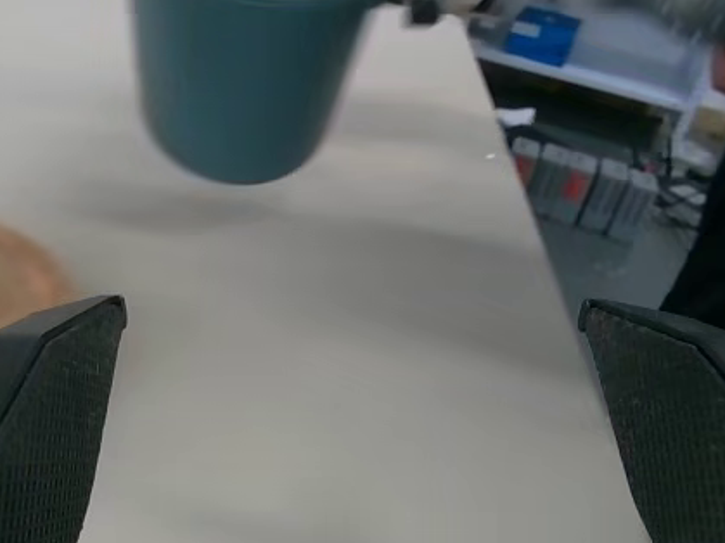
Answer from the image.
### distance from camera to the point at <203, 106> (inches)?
8.0

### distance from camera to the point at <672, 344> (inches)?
3.3

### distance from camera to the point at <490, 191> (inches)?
14.2

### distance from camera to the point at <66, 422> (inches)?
3.0

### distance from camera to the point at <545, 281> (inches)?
11.9

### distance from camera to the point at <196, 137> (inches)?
8.4

